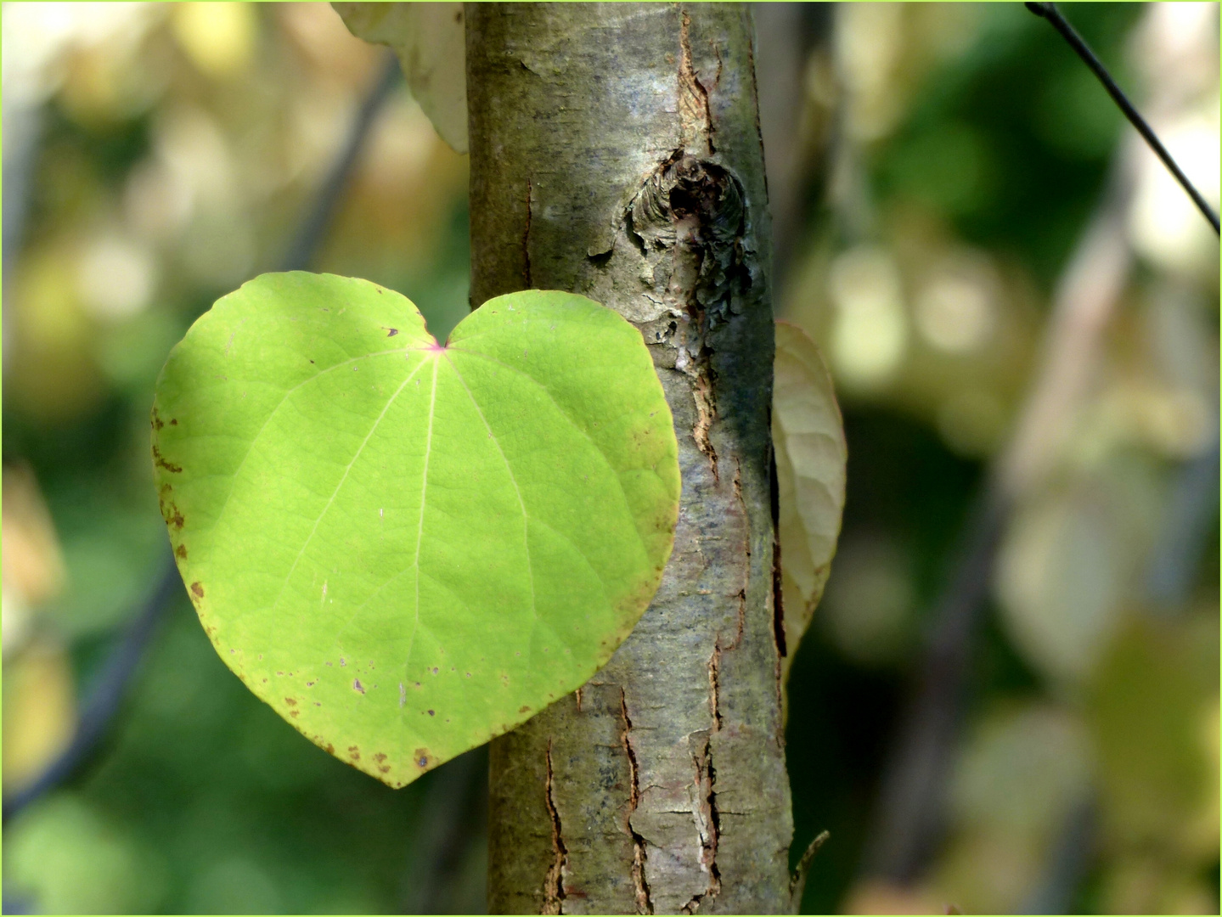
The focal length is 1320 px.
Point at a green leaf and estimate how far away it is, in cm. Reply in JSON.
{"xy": [413, 507], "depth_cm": 16.6}
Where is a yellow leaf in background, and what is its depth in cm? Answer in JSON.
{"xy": [804, 475], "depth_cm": 21.3}
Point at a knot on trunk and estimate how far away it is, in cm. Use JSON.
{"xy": [692, 232], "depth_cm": 18.3}
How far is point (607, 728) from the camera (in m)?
0.19
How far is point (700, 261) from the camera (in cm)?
18.4
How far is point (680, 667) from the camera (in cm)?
18.8
